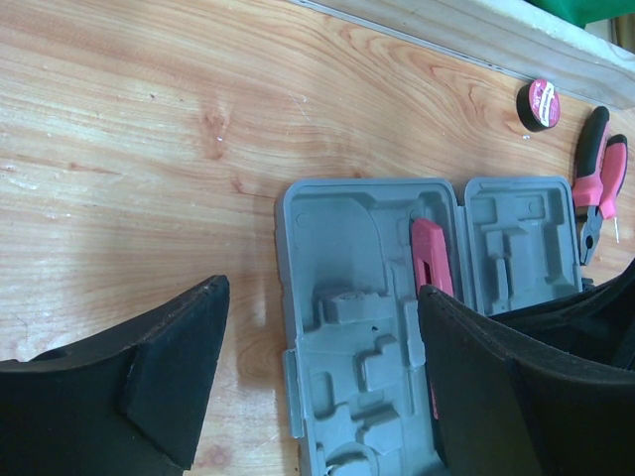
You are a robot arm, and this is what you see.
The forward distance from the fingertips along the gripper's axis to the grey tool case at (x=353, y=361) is 10mm.
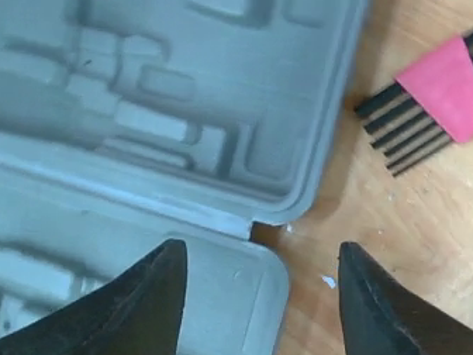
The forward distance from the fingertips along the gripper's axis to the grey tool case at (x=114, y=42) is 101mm.
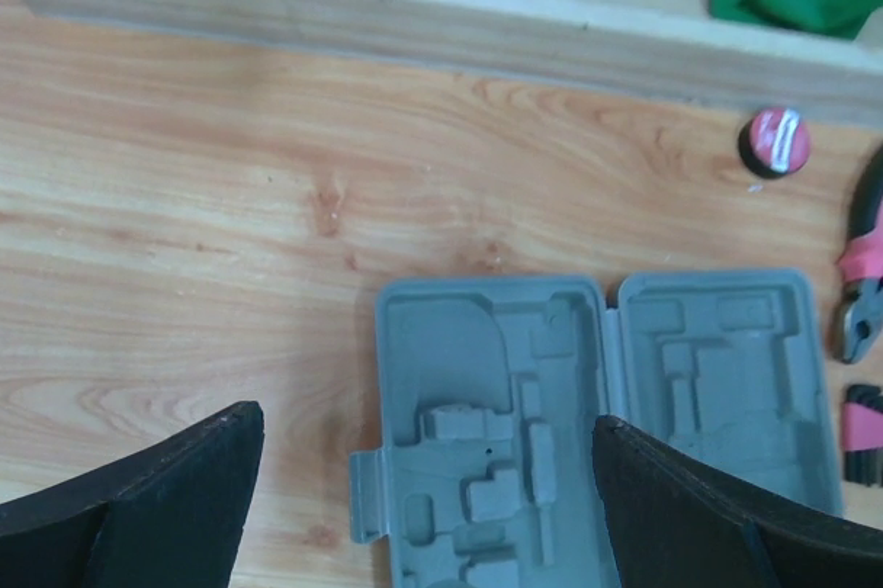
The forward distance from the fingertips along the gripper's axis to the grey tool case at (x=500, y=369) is 105mm.
